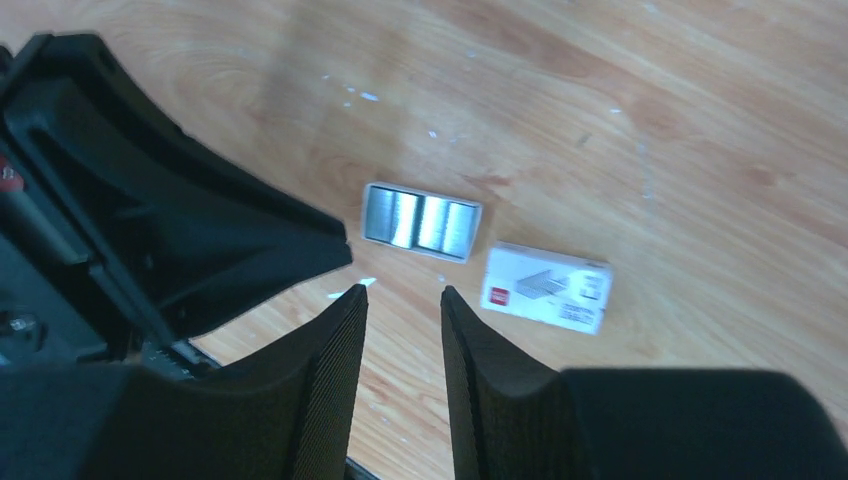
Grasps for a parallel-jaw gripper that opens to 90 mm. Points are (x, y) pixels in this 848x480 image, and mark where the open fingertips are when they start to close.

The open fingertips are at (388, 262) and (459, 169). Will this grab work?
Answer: Yes

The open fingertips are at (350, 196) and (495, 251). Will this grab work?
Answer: No

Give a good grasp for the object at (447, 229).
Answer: [[412, 266], [431, 168]]

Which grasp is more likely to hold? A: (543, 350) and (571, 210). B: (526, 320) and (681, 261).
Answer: A

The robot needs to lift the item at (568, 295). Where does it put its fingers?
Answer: [[534, 329], [556, 229]]

